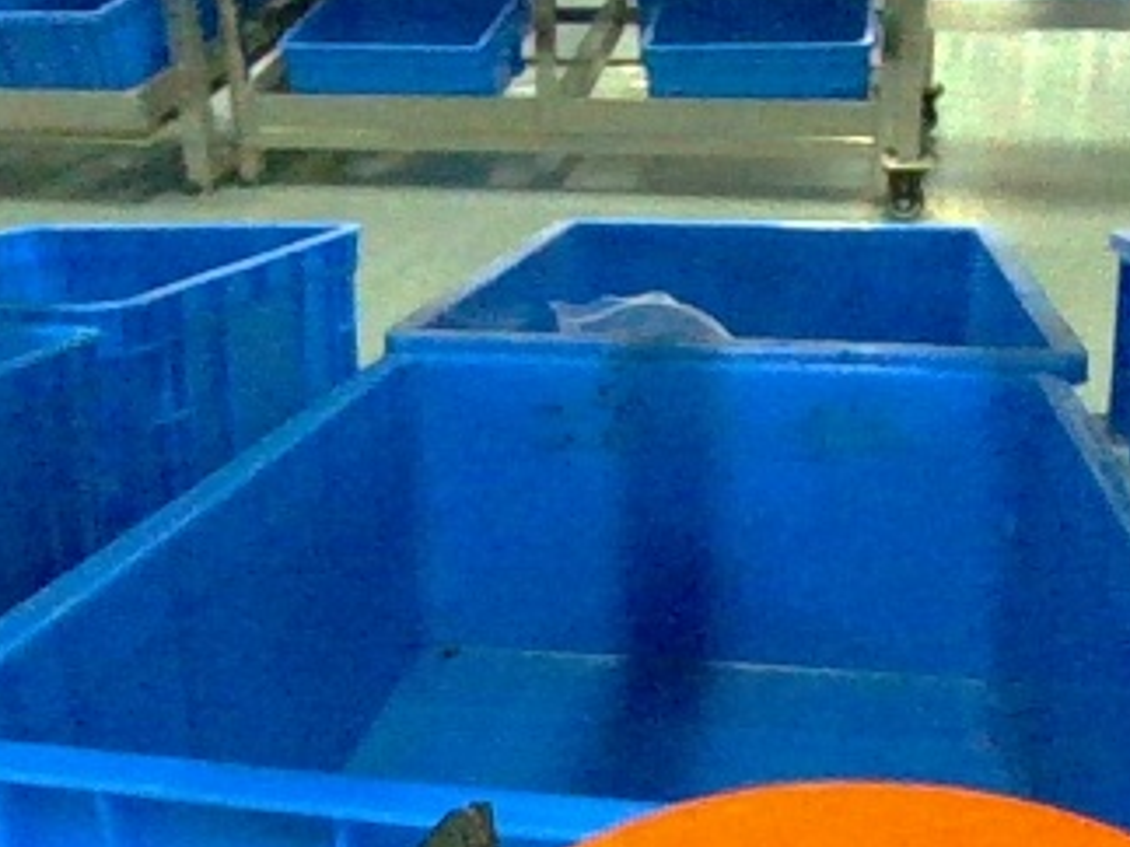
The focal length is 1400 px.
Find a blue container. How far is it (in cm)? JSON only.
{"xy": [900, 295], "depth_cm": 107.9}
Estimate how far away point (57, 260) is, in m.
1.195
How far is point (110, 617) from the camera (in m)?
0.404
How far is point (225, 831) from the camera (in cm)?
29.7
